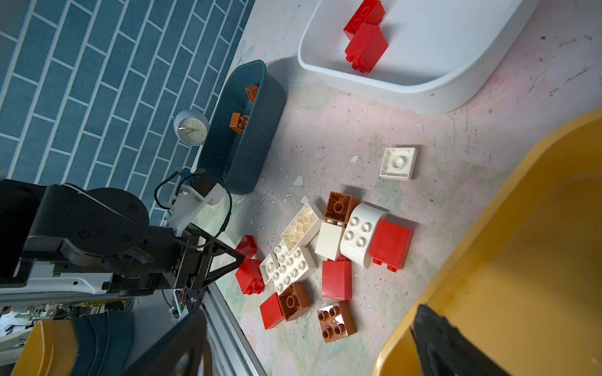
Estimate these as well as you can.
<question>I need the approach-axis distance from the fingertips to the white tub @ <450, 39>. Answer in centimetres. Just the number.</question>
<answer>21.8</answer>
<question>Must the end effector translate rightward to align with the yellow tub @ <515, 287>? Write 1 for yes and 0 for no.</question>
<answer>1</answer>
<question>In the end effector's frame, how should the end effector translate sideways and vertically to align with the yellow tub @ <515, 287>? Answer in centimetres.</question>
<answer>15.9 to the right / 4.1 down</answer>
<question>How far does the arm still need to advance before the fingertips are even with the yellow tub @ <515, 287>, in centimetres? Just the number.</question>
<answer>5.0</answer>
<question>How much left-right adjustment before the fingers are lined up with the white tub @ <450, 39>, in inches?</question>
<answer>6.4 to the right</answer>
